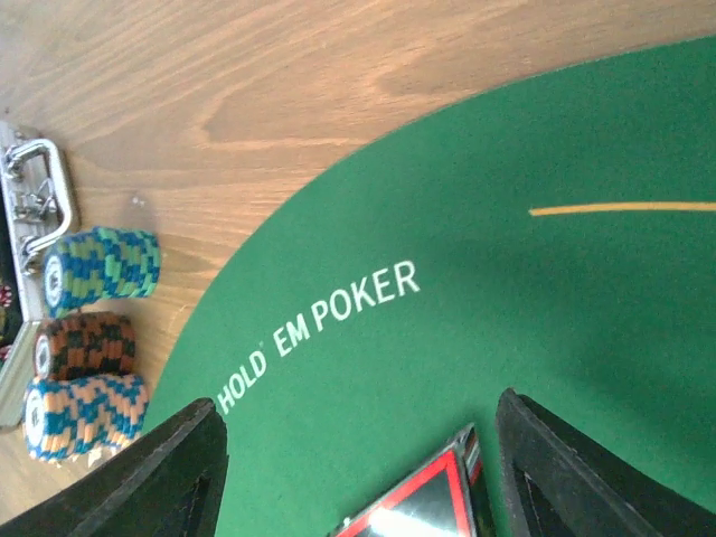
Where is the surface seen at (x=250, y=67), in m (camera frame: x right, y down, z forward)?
(-0.049, -0.091, 0.195)

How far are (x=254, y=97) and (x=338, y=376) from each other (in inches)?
4.95

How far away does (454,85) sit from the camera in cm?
13.0

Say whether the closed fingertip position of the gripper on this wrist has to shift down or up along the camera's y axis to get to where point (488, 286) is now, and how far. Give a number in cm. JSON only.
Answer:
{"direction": "up", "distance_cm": 2.8}

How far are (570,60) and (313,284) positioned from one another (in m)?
0.11

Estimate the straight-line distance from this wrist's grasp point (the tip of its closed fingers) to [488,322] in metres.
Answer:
0.05

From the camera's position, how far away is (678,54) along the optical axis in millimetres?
95

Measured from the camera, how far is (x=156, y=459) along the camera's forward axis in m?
0.07

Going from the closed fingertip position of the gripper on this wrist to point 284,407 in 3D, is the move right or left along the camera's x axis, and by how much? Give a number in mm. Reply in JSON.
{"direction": "left", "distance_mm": 30}

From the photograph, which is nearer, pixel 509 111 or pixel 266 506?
pixel 509 111

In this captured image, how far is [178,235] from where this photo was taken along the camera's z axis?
0.759 ft

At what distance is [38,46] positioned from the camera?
1.320 feet

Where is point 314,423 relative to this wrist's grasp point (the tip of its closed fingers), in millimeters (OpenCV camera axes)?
(-17, 23, 65)

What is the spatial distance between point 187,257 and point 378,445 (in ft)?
0.46

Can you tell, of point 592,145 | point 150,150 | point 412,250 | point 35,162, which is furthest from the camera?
point 35,162

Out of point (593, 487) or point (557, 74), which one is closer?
point (593, 487)

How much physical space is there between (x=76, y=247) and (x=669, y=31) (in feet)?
0.81

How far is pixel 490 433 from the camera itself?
11.9 centimetres

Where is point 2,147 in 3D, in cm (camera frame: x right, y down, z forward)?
(-29.4, -10.2, 35.7)

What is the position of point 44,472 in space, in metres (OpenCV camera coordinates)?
(-0.263, 0.169, 0.361)

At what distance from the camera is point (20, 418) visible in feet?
1.32

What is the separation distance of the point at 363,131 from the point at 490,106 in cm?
4.7

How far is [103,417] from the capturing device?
0.748 feet

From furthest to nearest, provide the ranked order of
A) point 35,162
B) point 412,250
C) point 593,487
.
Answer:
point 35,162 > point 412,250 > point 593,487

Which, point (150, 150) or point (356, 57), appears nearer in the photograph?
point (356, 57)

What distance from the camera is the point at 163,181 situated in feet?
0.80

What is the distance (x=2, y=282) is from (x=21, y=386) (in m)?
0.10
